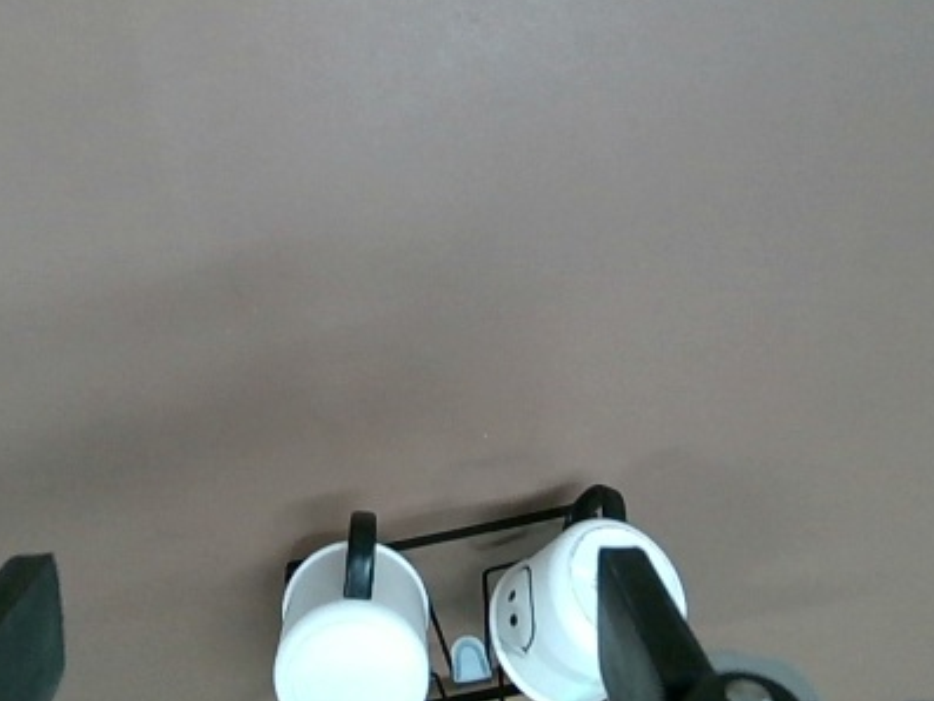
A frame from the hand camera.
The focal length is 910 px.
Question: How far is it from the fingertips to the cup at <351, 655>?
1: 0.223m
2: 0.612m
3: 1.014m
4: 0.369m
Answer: 4

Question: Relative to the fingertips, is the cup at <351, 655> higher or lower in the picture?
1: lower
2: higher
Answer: 1

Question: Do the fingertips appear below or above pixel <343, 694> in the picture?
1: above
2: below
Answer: 1

